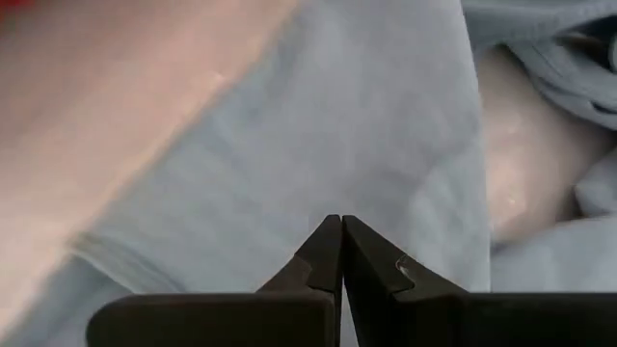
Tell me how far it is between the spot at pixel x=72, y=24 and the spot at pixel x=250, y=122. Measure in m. 0.140 meters
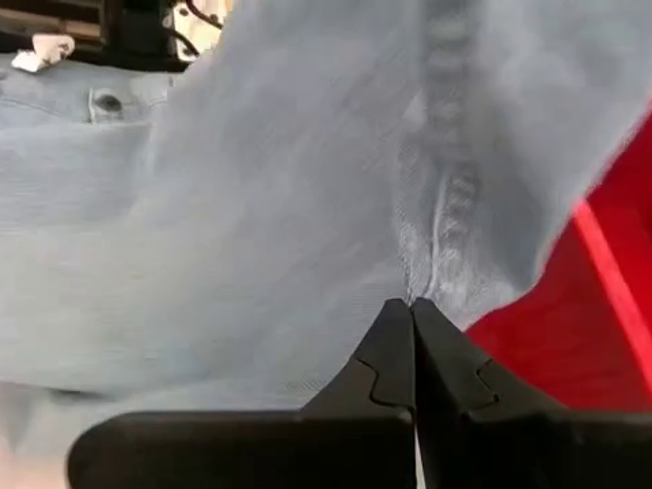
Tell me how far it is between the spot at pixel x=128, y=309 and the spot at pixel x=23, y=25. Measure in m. 0.293 meters
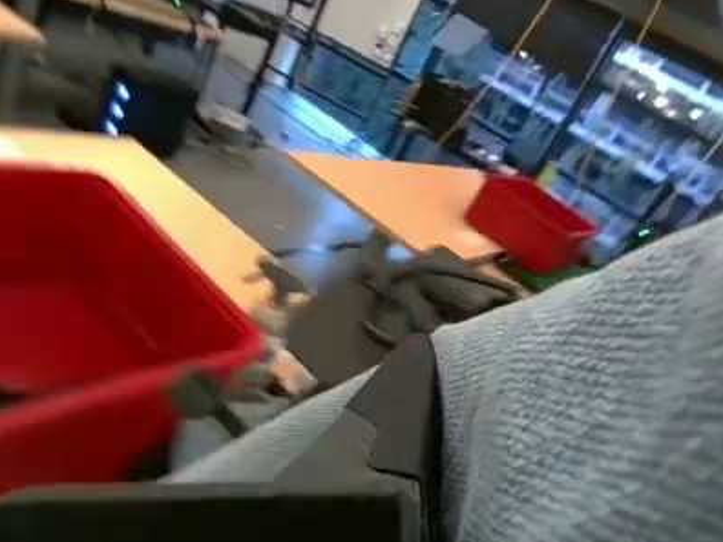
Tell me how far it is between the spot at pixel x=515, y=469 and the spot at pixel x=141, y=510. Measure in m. 0.043 meters
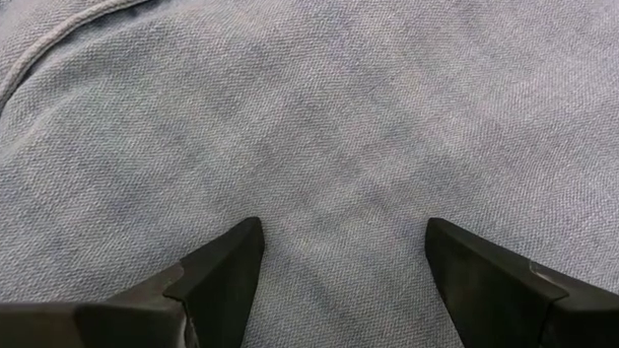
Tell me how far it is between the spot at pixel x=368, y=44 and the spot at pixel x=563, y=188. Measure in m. 0.090 meters
